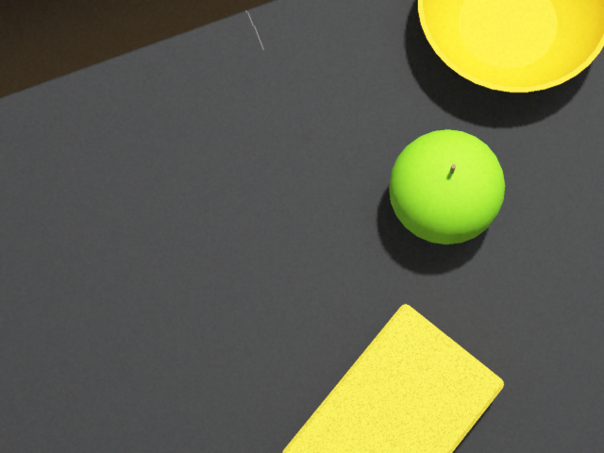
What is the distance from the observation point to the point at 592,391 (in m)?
0.557

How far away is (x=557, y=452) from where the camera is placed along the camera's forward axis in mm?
550

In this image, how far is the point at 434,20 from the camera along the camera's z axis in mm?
597

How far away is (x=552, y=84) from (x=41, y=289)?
1.065 feet

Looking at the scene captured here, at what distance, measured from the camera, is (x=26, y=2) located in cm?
95.4

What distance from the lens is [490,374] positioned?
1.759 ft

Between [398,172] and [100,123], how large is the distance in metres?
0.194

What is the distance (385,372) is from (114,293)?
169 millimetres

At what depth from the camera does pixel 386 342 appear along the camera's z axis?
21.38 inches

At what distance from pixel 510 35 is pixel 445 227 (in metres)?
0.148

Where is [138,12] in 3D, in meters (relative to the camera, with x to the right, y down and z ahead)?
(-0.175, -0.229, 1.047)

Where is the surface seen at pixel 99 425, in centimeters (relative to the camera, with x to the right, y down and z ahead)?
(-11.7, 11.5, 56.5)

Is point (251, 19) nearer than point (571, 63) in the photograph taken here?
No

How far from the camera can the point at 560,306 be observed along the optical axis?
0.569 meters

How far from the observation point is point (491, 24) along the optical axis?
0.610 m

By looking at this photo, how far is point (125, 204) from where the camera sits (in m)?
0.597

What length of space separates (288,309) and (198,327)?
5.4cm

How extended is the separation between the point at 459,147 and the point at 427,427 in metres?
0.153

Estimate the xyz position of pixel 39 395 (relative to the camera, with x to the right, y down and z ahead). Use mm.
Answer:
(-153, 99, 571)
